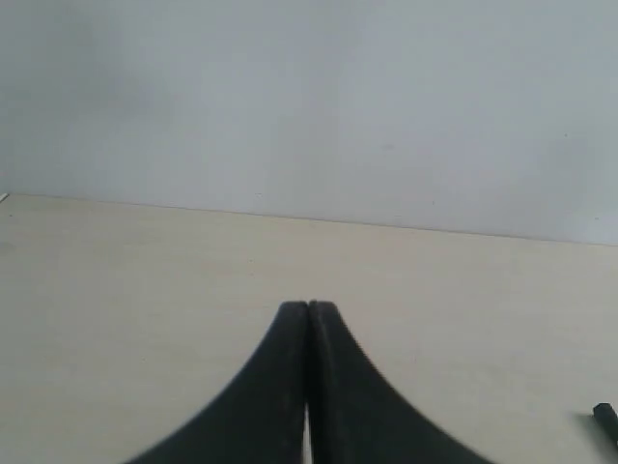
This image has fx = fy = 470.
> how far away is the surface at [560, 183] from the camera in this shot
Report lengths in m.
0.643 meters
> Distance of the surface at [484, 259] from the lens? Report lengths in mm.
629 millimeters
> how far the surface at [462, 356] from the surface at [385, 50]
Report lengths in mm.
341 millimeters
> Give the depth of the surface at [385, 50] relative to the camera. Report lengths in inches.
21.6 inches
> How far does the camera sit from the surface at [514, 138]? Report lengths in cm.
60.9 centimeters
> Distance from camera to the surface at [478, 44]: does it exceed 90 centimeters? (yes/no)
no
